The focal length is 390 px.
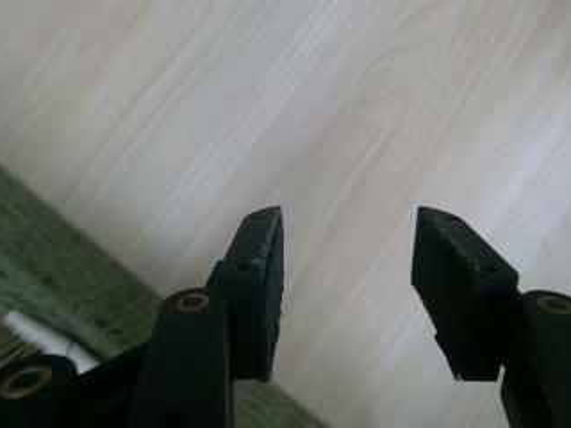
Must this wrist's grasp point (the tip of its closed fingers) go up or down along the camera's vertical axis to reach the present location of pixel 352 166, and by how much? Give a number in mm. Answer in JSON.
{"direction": "up", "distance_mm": 37}

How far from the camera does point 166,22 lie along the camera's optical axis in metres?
0.255

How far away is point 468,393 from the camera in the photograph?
230 mm

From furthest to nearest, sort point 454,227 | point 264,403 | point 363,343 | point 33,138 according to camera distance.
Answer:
point 33,138, point 363,343, point 264,403, point 454,227

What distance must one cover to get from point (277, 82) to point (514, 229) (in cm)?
17.6

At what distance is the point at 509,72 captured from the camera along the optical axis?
236 mm

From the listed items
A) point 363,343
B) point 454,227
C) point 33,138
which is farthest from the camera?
point 33,138

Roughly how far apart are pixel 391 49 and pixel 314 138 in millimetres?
76

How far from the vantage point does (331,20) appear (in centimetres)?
24.6

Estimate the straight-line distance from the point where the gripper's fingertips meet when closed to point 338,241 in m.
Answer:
0.129

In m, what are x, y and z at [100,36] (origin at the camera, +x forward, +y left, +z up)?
(0.259, 0.119, 0.115)

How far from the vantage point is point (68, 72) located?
26.0cm

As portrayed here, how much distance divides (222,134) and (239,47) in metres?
0.058

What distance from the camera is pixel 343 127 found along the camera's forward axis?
243mm

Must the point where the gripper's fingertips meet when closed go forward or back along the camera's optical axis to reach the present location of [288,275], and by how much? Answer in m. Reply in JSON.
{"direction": "forward", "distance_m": 0.129}

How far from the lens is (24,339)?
0.468ft

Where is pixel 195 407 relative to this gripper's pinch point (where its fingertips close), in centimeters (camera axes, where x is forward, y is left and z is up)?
(-6.3, 3.0, -1.7)

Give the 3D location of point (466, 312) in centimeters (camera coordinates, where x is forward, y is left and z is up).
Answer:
(7.2, -3.5, -1.9)

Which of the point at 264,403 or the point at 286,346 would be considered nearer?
the point at 264,403

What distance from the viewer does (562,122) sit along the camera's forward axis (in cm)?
23.1

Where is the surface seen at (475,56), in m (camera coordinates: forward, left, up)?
(0.238, -0.122, 0.101)

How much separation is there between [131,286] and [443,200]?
0.642 feet

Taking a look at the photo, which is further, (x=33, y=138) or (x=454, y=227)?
(x=33, y=138)

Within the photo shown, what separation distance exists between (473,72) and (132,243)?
24.2 cm

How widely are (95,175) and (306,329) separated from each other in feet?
0.540

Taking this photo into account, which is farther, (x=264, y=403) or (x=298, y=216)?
(x=298, y=216)

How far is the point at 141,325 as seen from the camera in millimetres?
202
